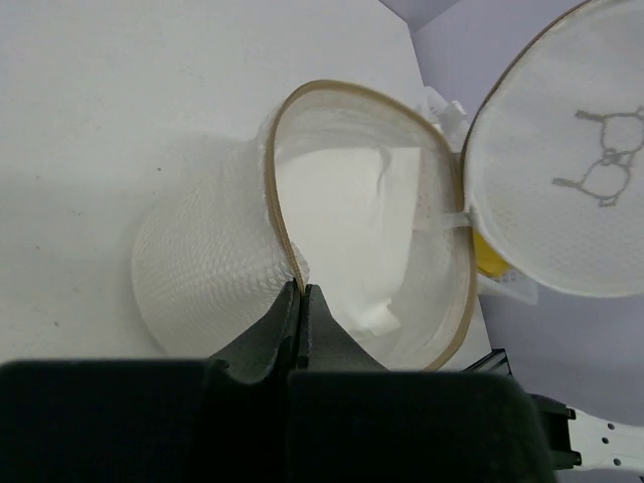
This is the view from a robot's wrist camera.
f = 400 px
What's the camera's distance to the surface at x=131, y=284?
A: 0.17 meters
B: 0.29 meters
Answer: B: 0.29 meters
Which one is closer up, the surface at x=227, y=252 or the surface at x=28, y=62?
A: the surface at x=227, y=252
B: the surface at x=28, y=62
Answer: A: the surface at x=227, y=252
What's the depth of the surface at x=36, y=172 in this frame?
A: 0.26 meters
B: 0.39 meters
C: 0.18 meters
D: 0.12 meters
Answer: A: 0.26 meters
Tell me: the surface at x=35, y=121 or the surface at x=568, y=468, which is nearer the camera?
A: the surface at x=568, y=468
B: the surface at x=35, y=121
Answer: B: the surface at x=35, y=121
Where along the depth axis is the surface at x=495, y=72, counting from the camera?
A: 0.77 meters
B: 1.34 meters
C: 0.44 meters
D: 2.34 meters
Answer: A: 0.77 meters
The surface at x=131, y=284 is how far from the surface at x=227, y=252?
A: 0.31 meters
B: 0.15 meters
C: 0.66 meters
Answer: B: 0.15 meters
